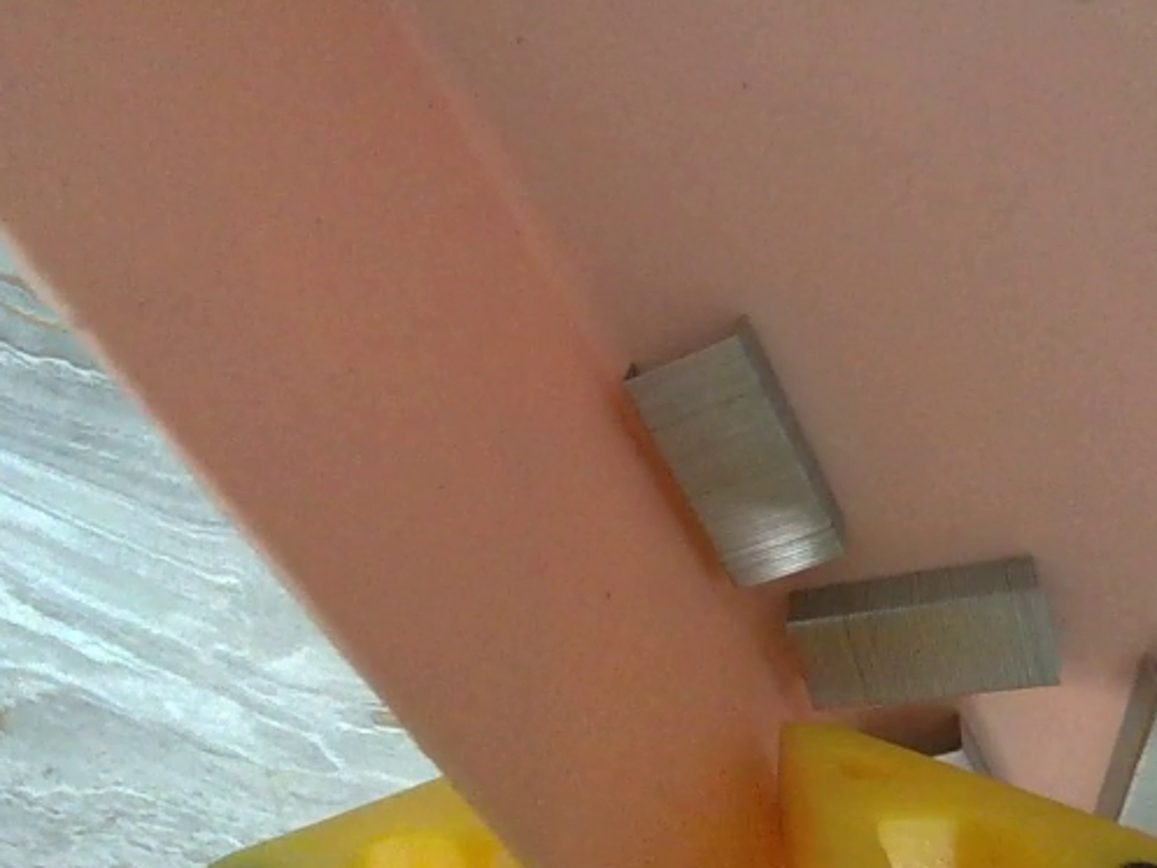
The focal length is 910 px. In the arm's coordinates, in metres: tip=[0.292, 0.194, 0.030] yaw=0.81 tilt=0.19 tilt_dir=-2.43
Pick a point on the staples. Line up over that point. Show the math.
Staples: pixel (736, 461)
Where the gripper would land: (713, 674)
Gap right in the image ≈ 0.004 m
Gap up in the image ≈ 0.032 m
Image right, in the arm's axes = (cos(yaw), sin(yaw)) = (cos(0.81), sin(0.81)) = (0.689, 0.724)
Image up, in the arm's axes = (-sin(yaw), cos(yaw)) = (-0.724, 0.689)
Move = gap right × image right + gap up × image up = 0.004 × (0.689, 0.724) + 0.032 × (-0.724, 0.689) = (-0.020, 0.025) m
Target = tip + move = (0.292, 0.194) + (-0.020, 0.025) = (0.272, 0.219) m
Distance to move = √((-0.020)² + 0.025²) = 0.032 m
Already lined up (within 0.02 m)? 0.032 ≥ 0.02, so no
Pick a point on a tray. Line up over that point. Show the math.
Tray: pixel (373, 331)
Where the gripper would land: (713, 674)
Gap right in the image ≈ -0.018 m
Gap up in the image ≈ 0.052 m
Image right, in the arm's axes = (cos(yaw), sin(yaw)) = (cos(0.81), sin(0.81)) = (0.689, 0.724)
Image up, in the arm's axes = (-sin(yaw), cos(yaw)) = (-0.724, 0.689)
Move = gap right × image right + gap up × image up = -0.018 × (0.689, 0.724) + 0.052 × (-0.724, 0.689) = (-0.050, 0.023) m
Target = tip + move = (0.292, 0.194) + (-0.050, 0.023) = (0.242, 0.217) m
Distance to move = √((-0.050)² + 0.023²) = 0.055 m
Already lined up (within 0.02 m)? 0.055 ≥ 0.02, so no
